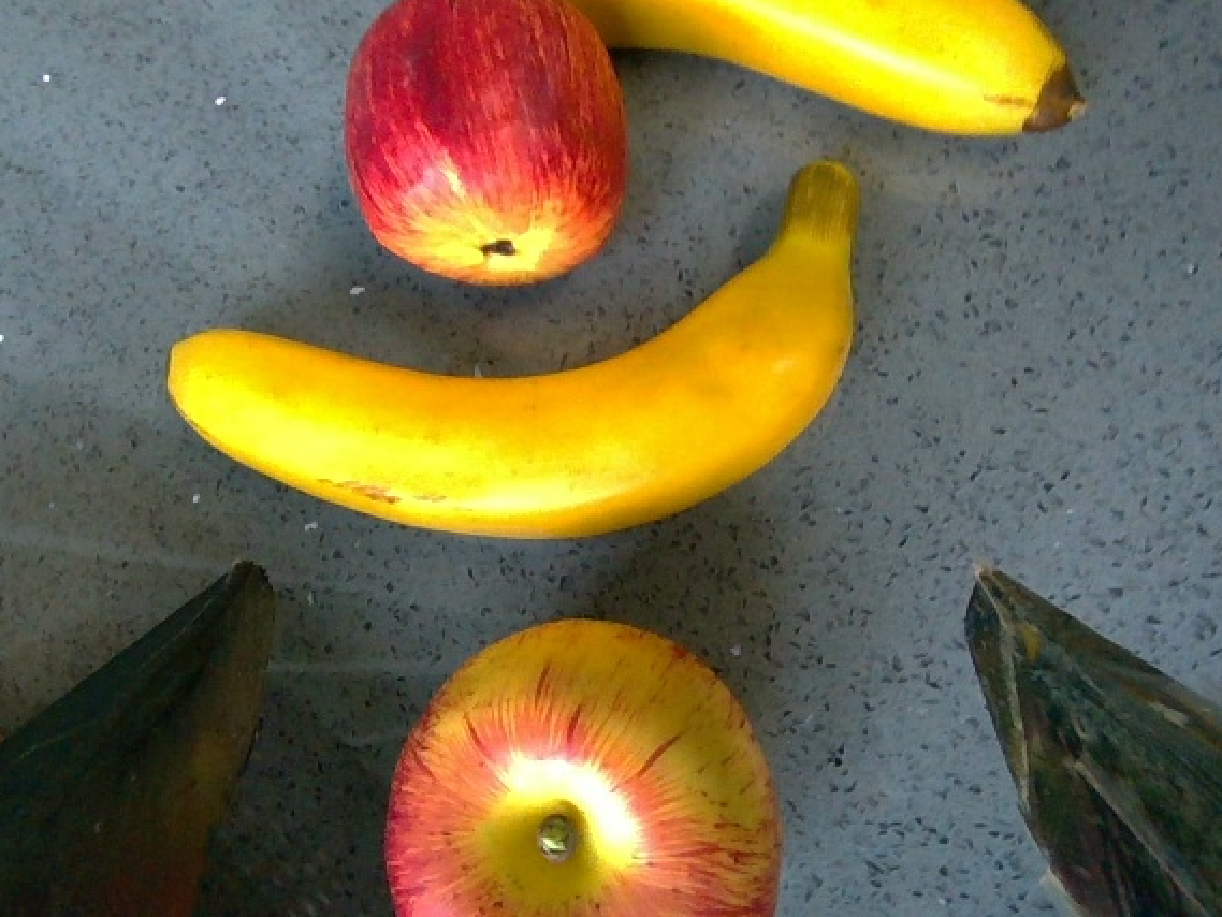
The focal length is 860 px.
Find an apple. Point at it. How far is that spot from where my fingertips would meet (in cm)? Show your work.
Where the fingertips would meet: at (608, 594), depth ≈ 10.2 cm
Apple: at (580, 776), depth ≈ 14.2 cm
Ahead = object depth - fingertip depth = 14.2 - 10.2 = 4.0 cm
Right of the fingertips ≈ -0.1 cm
Down from the fingertips ≈ 3.9 cm
Straight-line distance = √(ahead² + right² + down²) = √(4.0² + (-0.1)² + 3.9²) = 5.6 cm
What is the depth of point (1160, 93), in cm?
20.7
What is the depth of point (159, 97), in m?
0.313
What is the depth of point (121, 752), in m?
0.069
